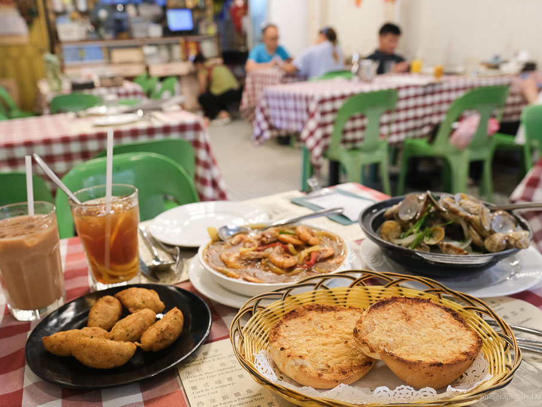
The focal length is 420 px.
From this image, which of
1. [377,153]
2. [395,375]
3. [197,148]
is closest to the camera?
[395,375]

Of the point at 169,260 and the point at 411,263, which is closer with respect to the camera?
the point at 411,263

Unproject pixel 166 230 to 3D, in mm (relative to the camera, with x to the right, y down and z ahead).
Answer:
(-258, 66, 1034)

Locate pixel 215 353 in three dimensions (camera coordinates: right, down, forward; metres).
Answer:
(-0.08, 0.23, 0.63)

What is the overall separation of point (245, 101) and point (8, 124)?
12.6 ft

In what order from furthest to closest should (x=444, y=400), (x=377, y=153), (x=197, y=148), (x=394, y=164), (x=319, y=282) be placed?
(x=394, y=164) > (x=377, y=153) > (x=197, y=148) > (x=319, y=282) > (x=444, y=400)

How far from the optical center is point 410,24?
6072mm

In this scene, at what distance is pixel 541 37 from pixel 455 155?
8.32ft

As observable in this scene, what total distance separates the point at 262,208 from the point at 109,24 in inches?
340

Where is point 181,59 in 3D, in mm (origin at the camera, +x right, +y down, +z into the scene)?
(-1903, -3059, 8939)

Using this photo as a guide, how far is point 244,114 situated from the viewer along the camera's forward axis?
6390 millimetres

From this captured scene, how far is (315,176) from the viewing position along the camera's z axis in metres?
3.39

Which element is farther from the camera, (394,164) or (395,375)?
(394,164)

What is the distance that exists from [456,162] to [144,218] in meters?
2.34

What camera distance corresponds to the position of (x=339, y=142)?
9.58 ft

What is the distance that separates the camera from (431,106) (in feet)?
10.9

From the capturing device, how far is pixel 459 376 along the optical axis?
503 mm

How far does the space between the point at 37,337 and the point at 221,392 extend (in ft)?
0.98

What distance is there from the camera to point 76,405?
1.77 feet

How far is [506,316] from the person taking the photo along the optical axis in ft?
2.25

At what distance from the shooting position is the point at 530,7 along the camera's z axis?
4.49 meters

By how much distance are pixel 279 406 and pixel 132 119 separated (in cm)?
205
